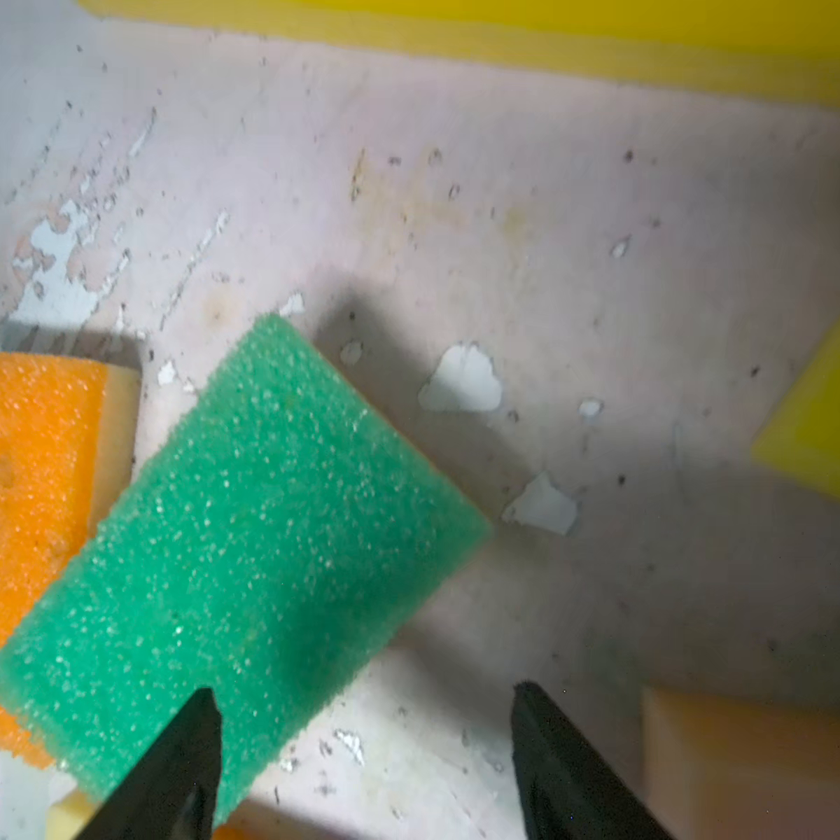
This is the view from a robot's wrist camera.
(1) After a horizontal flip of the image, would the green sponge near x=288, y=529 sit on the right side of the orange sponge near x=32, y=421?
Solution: no
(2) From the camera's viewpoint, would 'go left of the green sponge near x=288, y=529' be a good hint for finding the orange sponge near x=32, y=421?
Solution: yes
